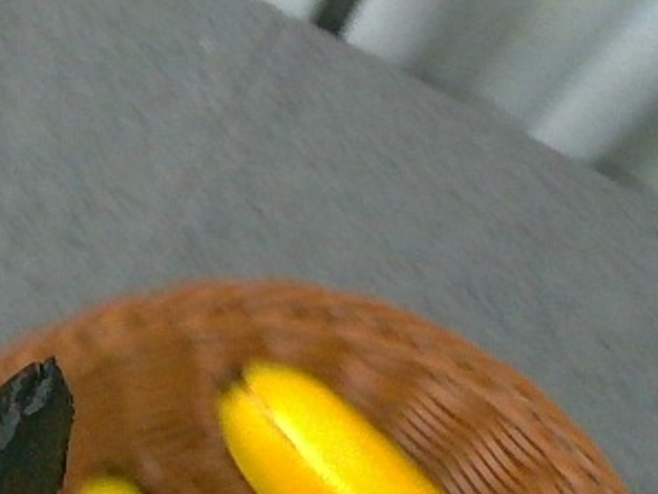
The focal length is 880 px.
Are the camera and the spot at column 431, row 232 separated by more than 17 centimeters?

yes

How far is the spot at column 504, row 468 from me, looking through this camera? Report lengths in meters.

0.297

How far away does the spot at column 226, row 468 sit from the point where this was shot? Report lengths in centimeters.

30.0

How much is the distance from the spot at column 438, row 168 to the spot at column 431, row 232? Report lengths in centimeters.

4.3

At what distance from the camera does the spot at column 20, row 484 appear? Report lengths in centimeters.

8.8

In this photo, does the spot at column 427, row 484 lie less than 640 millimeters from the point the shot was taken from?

yes

